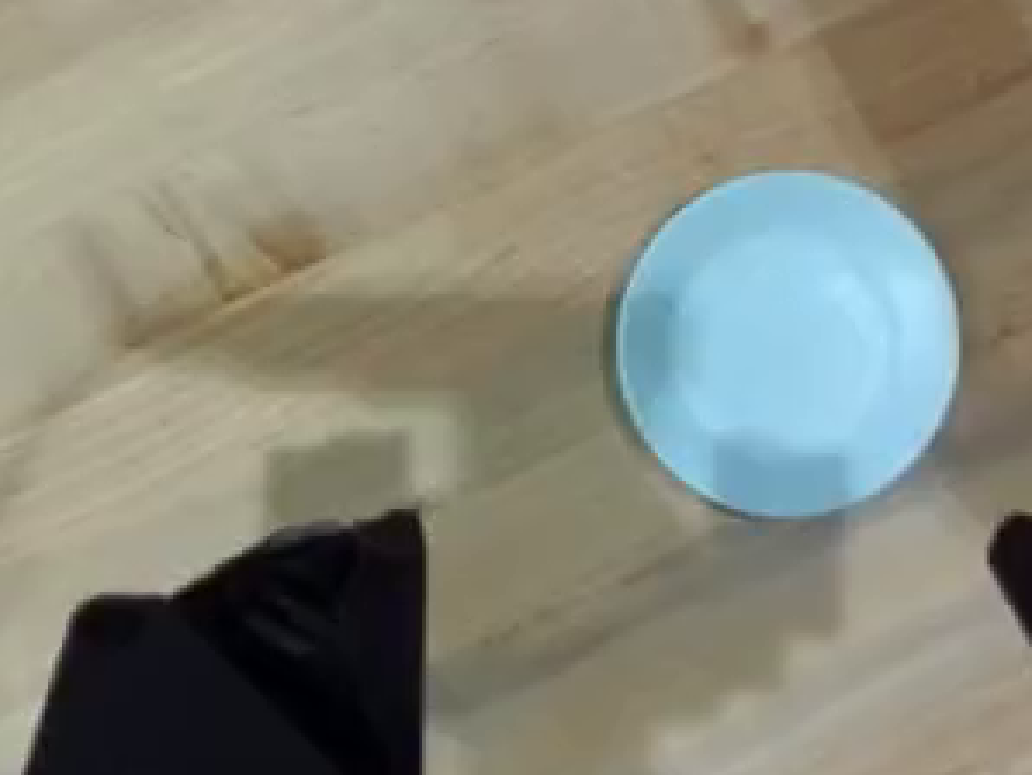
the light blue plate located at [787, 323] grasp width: 114 millimetres.
